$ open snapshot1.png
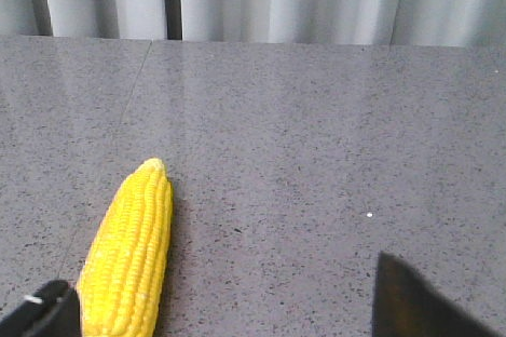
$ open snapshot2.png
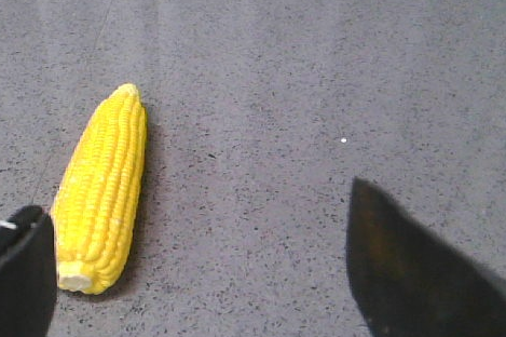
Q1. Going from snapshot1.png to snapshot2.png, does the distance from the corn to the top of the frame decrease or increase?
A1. decrease

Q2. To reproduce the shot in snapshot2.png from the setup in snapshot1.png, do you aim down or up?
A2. down

